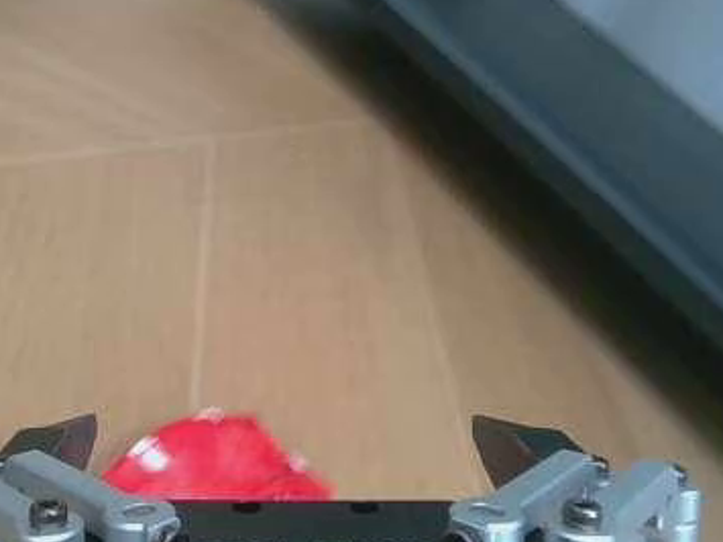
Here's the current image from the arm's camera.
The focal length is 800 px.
what depth is point [170, 490] at
(in mm) Digits only. 239
Give me the range from the camera to point [174, 465]. (in mm) Digits only. 243
How far into the scene is point [322, 261], counting from the camera, in mm? Digits only. 425
